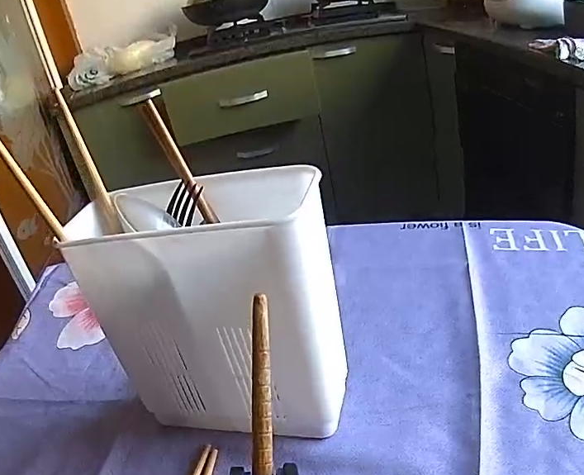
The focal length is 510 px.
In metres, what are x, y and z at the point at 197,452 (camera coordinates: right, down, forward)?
(-0.062, 0.140, 0.309)

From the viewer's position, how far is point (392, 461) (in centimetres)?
27.6

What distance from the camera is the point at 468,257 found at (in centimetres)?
44.8

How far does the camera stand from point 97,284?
26.6 centimetres

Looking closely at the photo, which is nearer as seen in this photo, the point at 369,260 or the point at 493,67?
the point at 369,260

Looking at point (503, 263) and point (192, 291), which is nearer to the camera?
point (192, 291)

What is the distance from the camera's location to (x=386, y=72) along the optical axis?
65.34 inches

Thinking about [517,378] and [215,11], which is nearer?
[517,378]

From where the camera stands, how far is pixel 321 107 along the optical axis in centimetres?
170.6

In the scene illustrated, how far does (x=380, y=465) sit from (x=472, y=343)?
12.6cm

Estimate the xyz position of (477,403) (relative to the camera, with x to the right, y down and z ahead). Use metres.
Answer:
(0.122, 0.102, 0.302)

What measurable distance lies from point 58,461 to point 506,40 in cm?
121.7

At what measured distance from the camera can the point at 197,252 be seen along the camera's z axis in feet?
0.783

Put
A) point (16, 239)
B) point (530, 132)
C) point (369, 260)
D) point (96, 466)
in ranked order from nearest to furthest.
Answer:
point (96, 466), point (369, 260), point (530, 132), point (16, 239)

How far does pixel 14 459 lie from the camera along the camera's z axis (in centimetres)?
32.7

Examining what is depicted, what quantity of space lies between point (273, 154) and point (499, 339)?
148.0cm

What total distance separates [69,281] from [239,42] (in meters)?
1.326

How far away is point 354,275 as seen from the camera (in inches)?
17.96

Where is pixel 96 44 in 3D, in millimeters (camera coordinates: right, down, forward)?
(-814, -888, 2009)

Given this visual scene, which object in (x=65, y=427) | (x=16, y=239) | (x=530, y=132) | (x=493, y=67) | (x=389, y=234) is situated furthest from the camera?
(x=16, y=239)

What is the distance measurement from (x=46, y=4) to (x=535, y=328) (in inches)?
82.08

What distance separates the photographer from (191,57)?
1662 millimetres

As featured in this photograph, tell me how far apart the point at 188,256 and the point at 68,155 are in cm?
169.5
